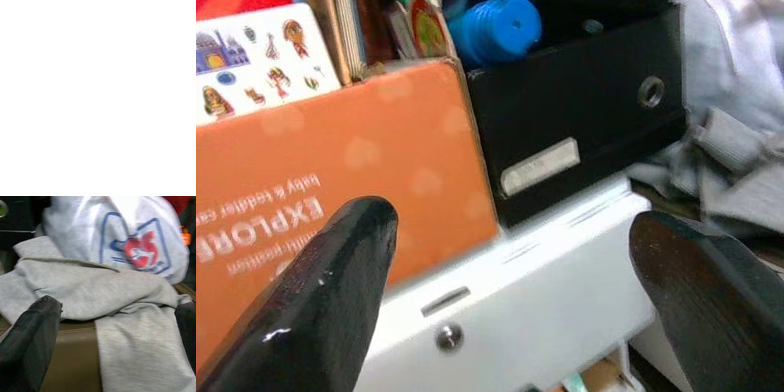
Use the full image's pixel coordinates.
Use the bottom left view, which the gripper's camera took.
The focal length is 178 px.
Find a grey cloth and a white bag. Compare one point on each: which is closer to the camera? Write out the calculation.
Grey cloth: pixel (108, 291), depth ~ 23.5 cm
White bag: pixel (125, 235), depth ~ 30.0 cm
Compare the depths: 23.5 < 30.0
Answer: grey cloth
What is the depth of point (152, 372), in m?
0.22
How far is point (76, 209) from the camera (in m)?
0.30
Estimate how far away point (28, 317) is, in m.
0.07
